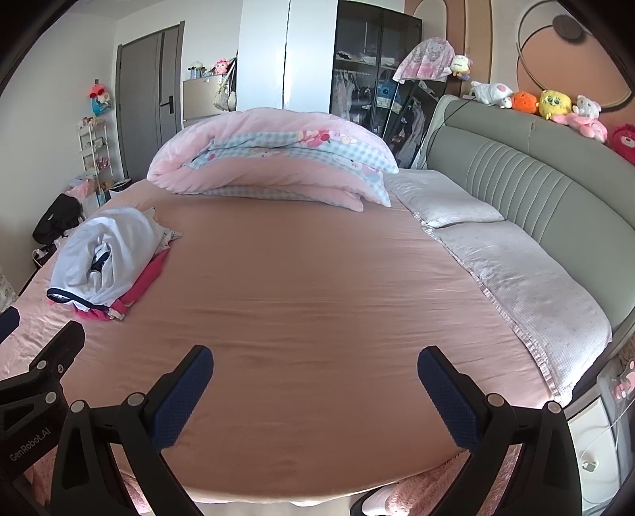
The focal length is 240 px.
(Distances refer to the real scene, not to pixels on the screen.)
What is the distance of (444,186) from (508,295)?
2.546ft

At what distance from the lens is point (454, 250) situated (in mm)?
673

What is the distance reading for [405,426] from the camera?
0.959 feet

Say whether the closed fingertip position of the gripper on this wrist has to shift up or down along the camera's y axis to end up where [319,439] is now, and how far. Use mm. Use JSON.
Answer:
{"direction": "down", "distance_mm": 184}

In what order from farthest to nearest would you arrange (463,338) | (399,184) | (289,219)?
(399,184) → (289,219) → (463,338)

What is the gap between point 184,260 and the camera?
56.9 cm

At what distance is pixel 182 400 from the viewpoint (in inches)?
2.80

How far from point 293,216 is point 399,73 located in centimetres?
184.4

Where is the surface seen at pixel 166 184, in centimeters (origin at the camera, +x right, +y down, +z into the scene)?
(-56.3, -34.4, 74.2)

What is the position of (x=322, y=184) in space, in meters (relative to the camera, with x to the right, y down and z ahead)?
(0.018, -0.315, 0.798)

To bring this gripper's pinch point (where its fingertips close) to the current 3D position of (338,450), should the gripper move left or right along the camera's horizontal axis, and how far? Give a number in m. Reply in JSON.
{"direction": "right", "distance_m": 0.027}

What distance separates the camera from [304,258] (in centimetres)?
60.4

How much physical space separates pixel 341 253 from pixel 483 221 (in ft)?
2.033

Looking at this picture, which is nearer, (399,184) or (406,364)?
(406,364)

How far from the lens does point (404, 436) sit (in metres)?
0.279

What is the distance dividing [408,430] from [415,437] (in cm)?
1.6

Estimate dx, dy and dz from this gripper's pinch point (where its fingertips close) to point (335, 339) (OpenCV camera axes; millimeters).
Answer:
(30, 74, 288)

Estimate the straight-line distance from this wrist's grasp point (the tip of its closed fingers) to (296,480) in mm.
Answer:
246

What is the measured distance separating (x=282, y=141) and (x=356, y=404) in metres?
0.805

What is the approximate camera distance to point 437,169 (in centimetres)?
124.7

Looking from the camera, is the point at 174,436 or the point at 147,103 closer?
the point at 174,436

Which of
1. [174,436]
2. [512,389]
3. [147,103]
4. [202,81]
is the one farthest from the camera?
[147,103]

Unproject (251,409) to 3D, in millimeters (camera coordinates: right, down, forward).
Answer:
(-96, 191, 306)

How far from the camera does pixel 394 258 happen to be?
2.072 ft

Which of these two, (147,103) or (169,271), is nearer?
(169,271)

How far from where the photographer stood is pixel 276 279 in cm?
53.6

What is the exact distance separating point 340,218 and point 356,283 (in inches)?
12.79
